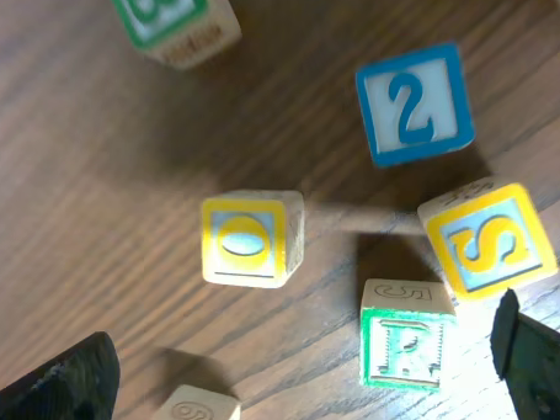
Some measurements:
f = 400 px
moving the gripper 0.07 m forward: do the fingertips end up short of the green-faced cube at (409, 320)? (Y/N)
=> N
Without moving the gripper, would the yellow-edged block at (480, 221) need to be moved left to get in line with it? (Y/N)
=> Y
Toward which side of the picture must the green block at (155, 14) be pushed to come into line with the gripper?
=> right
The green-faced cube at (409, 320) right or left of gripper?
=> right
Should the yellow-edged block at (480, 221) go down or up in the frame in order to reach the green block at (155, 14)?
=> up
